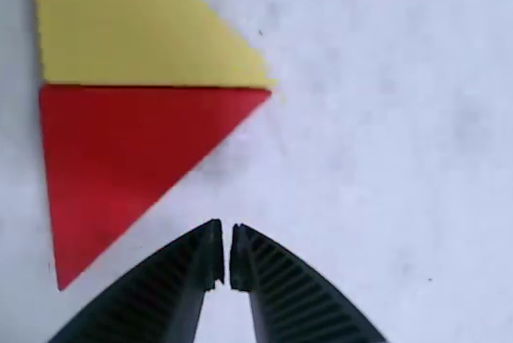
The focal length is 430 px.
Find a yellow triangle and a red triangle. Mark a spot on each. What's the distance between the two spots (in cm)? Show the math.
Yellow triangle: at (122, 21), depth ≈ 12.6 cm
Red triangle: at (120, 144), depth ≈ 13.7 cm
Gap in the image plane ≈ 3.5 cm
Depth gap = 13.7 − 12.6 = 1.1 cm
Distance = √(gap in the image plane² + depth gap²) = √(3.5² + 1.1²) = 3.7 cm
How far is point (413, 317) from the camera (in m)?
0.161
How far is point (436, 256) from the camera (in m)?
0.155
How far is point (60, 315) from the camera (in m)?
0.155
